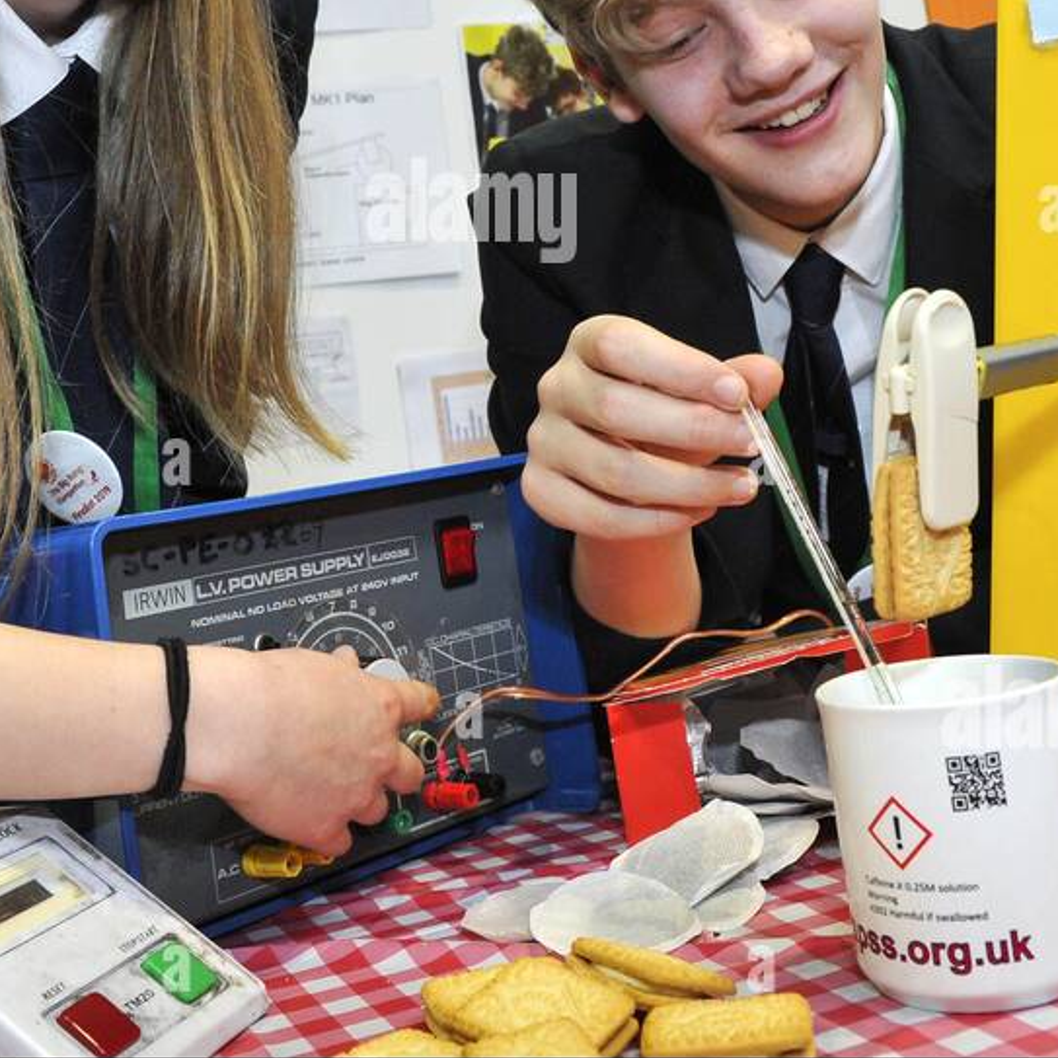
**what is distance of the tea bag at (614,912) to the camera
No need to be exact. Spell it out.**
seven hundred twenty-seven millimetres

